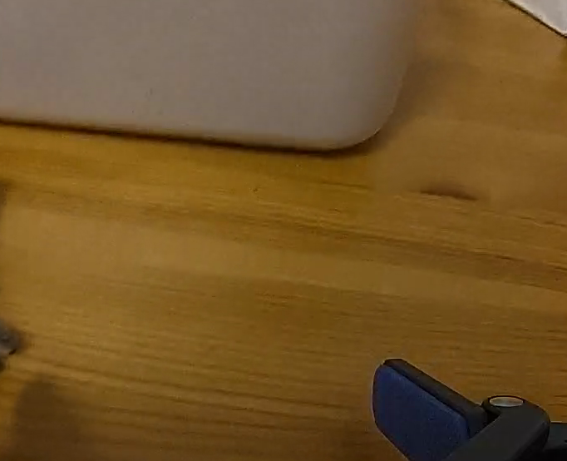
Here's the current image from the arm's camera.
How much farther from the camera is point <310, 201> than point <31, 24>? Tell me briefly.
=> About 1.5 inches.
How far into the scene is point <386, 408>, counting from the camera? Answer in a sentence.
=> I'd say 5.2 inches.
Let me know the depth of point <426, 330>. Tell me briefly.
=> 7.6 inches, roughly.
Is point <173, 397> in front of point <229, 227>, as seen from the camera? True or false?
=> true
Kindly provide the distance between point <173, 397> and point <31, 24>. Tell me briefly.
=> roughly 5.1 inches
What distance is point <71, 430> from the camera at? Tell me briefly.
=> Somewhere near 6.3 inches.
